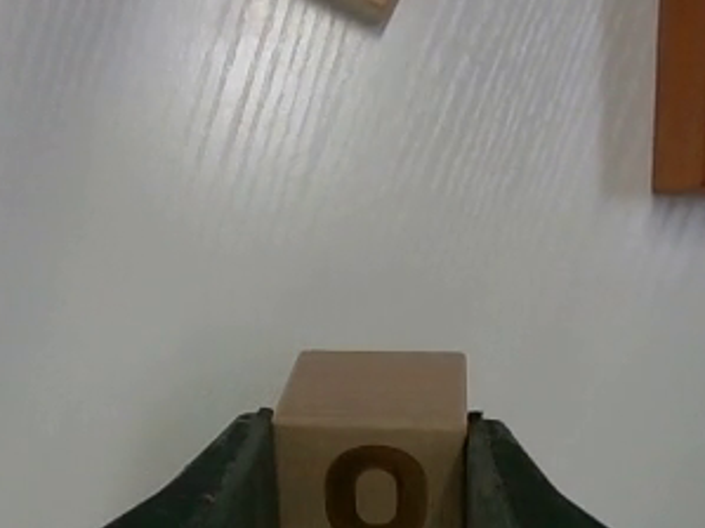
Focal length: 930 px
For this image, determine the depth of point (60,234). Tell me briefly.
Point (60,234) appears at a camera distance of 21.3 cm.
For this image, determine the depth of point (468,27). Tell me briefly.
Point (468,27) appears at a camera distance of 21.8 cm.
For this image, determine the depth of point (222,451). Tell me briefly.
Point (222,451) appears at a camera distance of 12.8 cm.
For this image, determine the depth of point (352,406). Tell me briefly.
Point (352,406) appears at a camera distance of 14.0 cm.
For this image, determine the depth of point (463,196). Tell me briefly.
Point (463,196) appears at a camera distance of 21.9 cm.
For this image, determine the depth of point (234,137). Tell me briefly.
Point (234,137) appears at a camera distance of 21.5 cm.
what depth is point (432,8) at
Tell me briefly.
Point (432,8) lies at roughly 21.7 cm from the camera.
